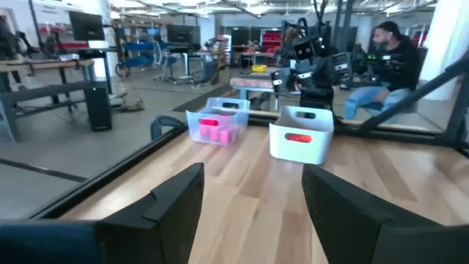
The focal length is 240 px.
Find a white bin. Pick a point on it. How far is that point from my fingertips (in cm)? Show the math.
Where the fingertips would meet: at (258, 175), depth ≈ 11.0 cm
White bin: at (302, 135), depth ≈ 51.3 cm
Ahead = object depth - fingertip depth = 51.3 - 11.0 = 40.3 cm
Right of the fingertips ≈ 13.3 cm
Down from the fingertips ≈ -1.7 cm
Total distance = sqrt(ahead^2 + right^2 + down^2) = sqrt(40.3^2 + 13.3^2 + (-1.7)^2) = 42.5 cm
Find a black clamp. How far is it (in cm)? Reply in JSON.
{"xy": [163, 120], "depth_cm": 67.5}
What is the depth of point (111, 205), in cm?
37.3
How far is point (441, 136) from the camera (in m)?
0.638
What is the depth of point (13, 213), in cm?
159.6
